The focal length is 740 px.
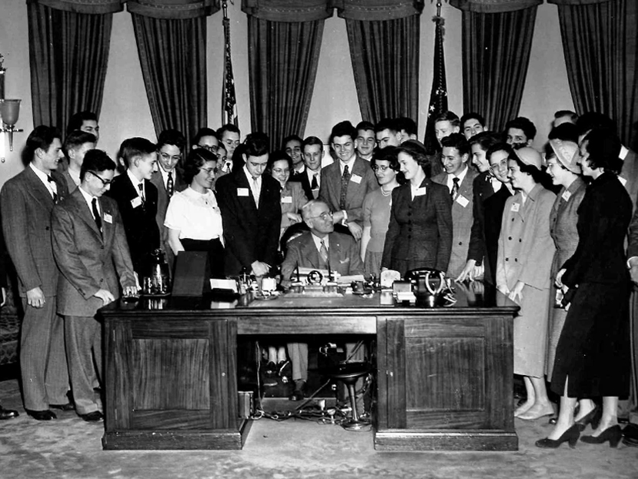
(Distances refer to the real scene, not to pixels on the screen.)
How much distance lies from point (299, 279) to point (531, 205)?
1.56 m

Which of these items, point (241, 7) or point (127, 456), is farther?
point (241, 7)

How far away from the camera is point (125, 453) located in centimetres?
415

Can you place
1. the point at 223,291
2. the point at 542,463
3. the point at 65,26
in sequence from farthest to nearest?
1. the point at 65,26
2. the point at 223,291
3. the point at 542,463

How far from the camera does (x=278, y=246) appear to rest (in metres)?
5.92

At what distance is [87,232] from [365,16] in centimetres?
525

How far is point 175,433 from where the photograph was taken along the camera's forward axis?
164 inches

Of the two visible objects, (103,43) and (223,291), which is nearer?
(223,291)

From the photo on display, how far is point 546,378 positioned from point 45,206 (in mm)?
3600

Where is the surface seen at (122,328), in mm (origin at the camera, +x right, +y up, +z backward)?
(-1104, -500, -4163)

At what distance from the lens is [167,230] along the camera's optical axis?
5550mm

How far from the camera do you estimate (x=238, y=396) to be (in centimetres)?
435

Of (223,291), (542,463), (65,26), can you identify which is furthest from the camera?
(65,26)

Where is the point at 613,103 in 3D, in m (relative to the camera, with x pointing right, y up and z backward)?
(3.36, 1.55, -8.53)

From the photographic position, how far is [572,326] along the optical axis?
13.6 ft

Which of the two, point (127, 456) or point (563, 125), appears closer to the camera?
point (127, 456)

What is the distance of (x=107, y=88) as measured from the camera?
29.1 ft

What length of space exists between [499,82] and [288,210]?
3759 mm

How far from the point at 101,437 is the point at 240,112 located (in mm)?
5454

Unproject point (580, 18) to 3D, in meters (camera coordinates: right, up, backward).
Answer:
(3.01, 2.55, -8.63)

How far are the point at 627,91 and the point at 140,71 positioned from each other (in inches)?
223

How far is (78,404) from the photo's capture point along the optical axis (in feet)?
15.8

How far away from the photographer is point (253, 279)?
4.80m
